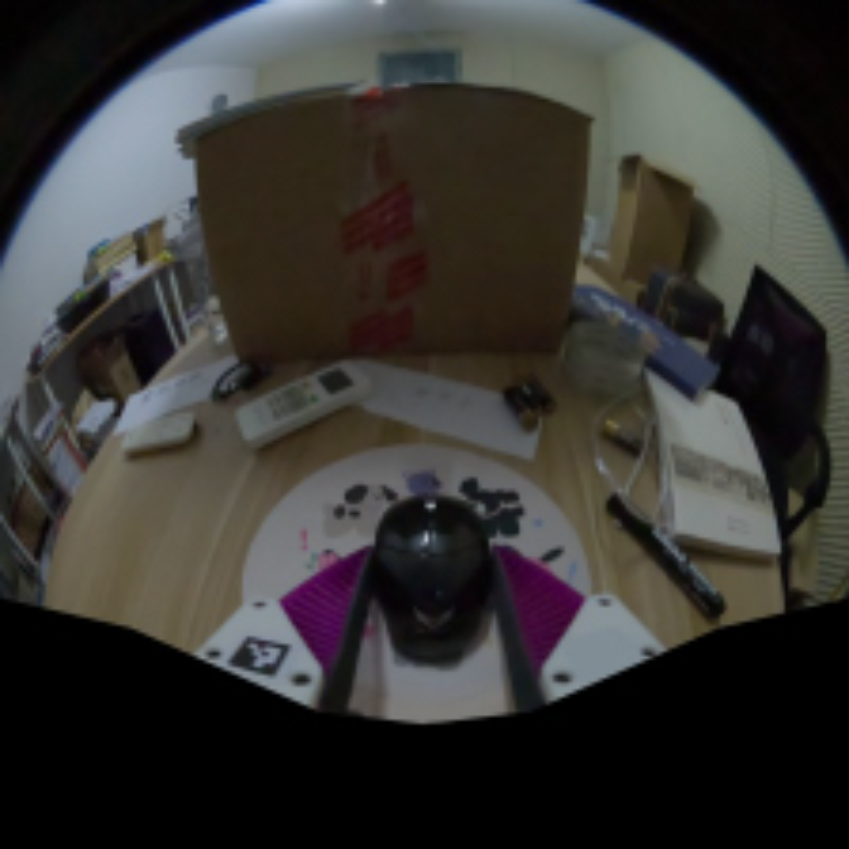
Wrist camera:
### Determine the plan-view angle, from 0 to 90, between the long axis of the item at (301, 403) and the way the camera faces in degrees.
about 53 degrees

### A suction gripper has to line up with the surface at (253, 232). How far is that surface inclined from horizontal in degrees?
about 89 degrees

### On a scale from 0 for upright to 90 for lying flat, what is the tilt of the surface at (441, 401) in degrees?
about 89 degrees

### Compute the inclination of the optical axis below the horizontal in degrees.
about 43 degrees

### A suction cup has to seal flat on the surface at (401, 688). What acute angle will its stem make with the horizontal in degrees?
about 78 degrees

